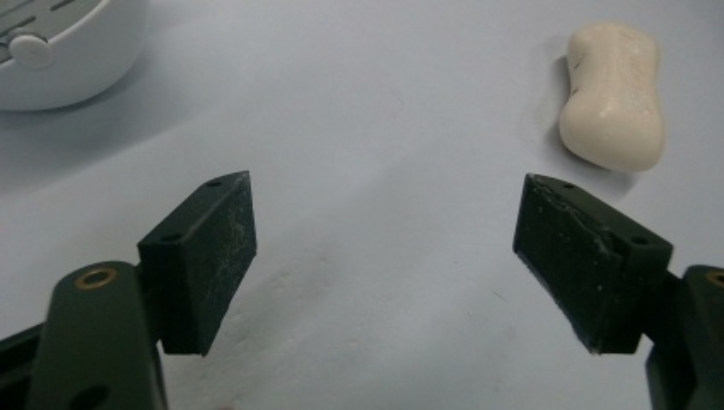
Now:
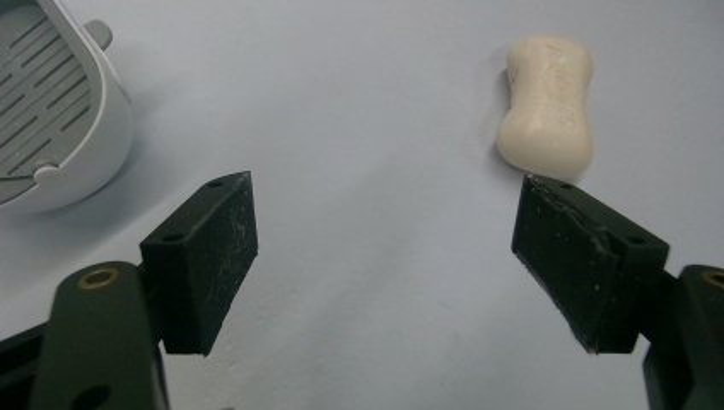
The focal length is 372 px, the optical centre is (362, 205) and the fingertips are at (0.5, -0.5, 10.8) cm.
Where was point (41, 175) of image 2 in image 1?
[23, 45]
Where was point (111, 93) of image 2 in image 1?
out of view
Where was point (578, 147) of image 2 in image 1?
[654, 137]
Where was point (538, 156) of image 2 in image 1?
[609, 143]
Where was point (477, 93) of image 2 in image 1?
[533, 75]
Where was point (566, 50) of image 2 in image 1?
[638, 40]
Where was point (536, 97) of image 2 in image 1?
[609, 81]
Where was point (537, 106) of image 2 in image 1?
[611, 90]
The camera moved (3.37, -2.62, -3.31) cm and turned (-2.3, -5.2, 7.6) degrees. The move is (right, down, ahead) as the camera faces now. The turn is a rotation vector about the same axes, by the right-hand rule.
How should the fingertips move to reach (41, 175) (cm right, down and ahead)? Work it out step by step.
In image 1: (23, 45)
Lens distortion: small
Without the rotation = (23, 45) rotated by (2.3, 5.2, -7.6) degrees = (58, 82)
Parallax in y = 82 - 175 = -93 px
Pixels from centre = 82 - 205 = -123 px
Depth = (focal length * move down - pixels from centre * move ahead) / parallax = (372 * (-2.62) - (-123) * (-3.31)) / (-93) = (-974.64 - 407.13) / (-93) = -1381.77 / (-93) = 14.9 cm
Right of the camera = (x - centre x) * depth / focal length = (41 - 362) * 14.9 / 372 = -12.9 cm
Down from the camera = (y - centre y) * depth / focal length = (175 - 205) * 14.9 / 372 = -1.2 cm
Offset = (right, down, depth) - fingertips = (-12.9, -1.2, 14.9) - (0.5, -0.5, 10.8) = (-13.4, -0.7, 4.1) cm
Is that point where the fingertips would close? no
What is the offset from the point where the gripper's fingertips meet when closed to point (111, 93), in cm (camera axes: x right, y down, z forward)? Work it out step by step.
In image 1: out of view, so can't triangulate
Depth ≈ 16.3 cm
Right of the camera = (x - centre x) * depth / focal length = (111 - 362) * 16.3 / 372 = -11.0 cm
Down from the camera = (y - centre y) * depth / focal length = (93 - 205) * 16.3 / 372 = -4.9 cm
Offset = (right, down, depth) - fingertips = (-11.0, -4.9, 16.3) - (0.5, -0.5, 10.8) = (-11.5, -4.4, 5.5) cm
Is that point where the fingertips would close? no
